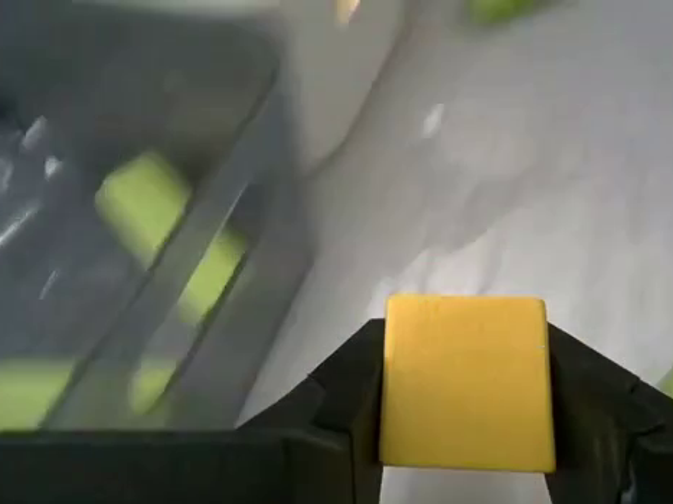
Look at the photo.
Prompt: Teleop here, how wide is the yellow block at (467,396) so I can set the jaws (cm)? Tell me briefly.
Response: The yellow block at (467,396): about 2.8 cm.

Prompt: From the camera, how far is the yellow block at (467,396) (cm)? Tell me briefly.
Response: I'd say 8.0 cm.

